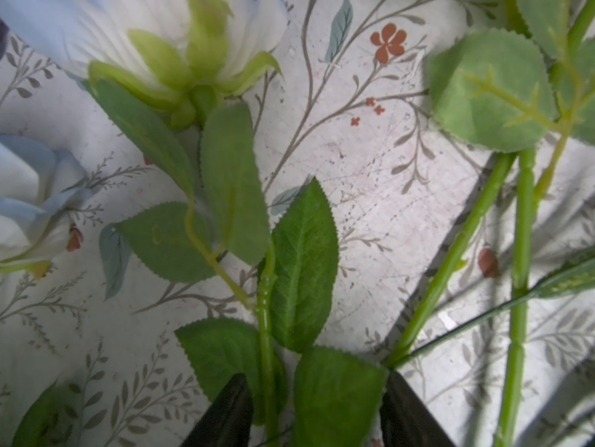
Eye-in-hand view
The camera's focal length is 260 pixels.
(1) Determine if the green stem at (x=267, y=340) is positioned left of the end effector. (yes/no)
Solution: Yes
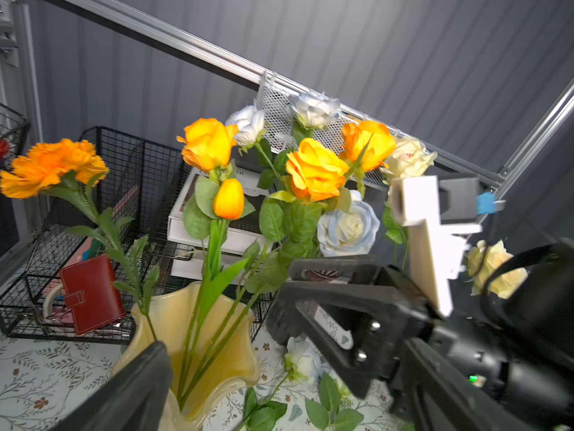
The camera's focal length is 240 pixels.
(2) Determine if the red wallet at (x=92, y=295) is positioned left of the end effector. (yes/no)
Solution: Yes
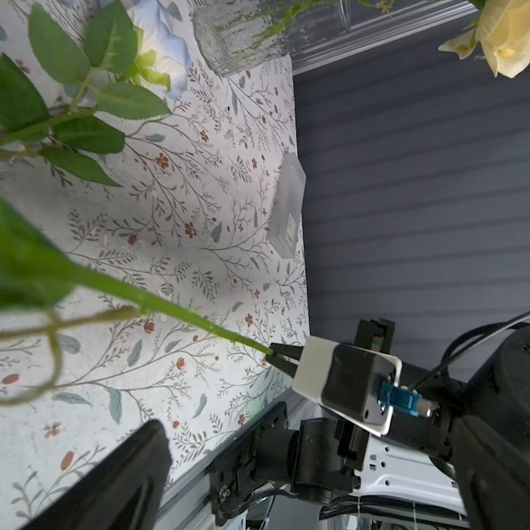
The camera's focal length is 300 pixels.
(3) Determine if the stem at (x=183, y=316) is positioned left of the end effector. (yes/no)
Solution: Yes
